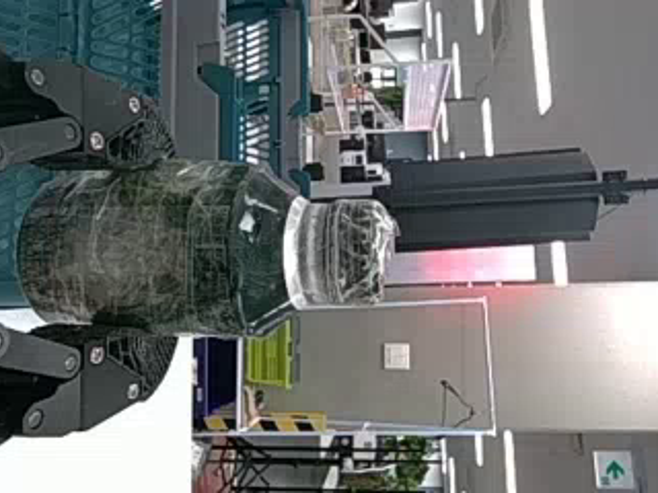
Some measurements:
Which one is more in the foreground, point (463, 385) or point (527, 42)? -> Point (463, 385).
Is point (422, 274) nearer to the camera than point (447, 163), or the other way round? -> Point (447, 163).
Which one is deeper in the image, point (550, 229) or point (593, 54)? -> Point (593, 54).
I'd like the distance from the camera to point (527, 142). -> 4.61 metres.
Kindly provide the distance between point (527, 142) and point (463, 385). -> 3.35 metres.
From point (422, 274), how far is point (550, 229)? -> 0.79 metres.
